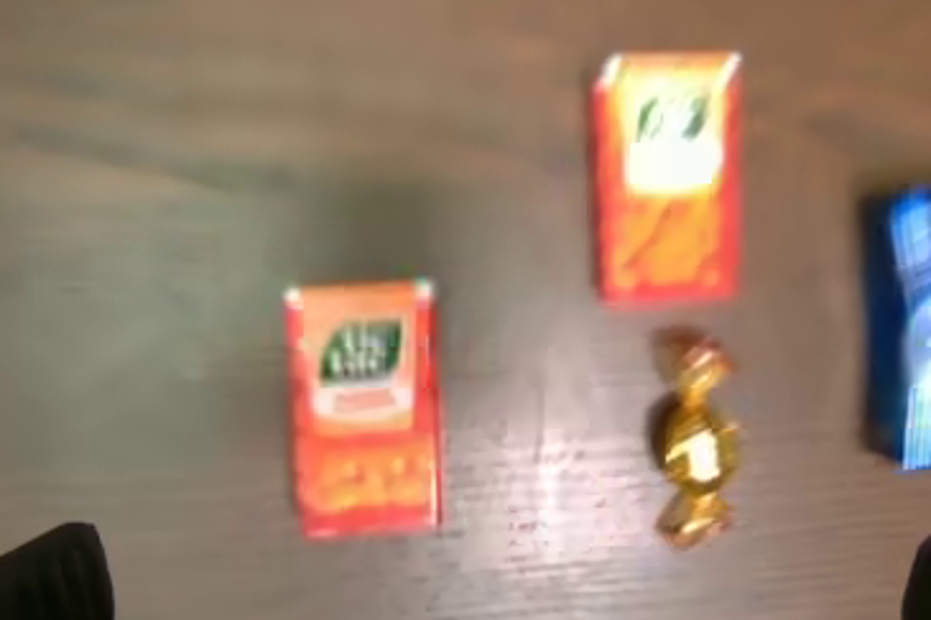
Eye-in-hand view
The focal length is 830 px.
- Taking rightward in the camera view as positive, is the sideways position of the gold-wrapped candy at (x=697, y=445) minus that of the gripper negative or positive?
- positive
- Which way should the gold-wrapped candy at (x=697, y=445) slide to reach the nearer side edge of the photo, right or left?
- right
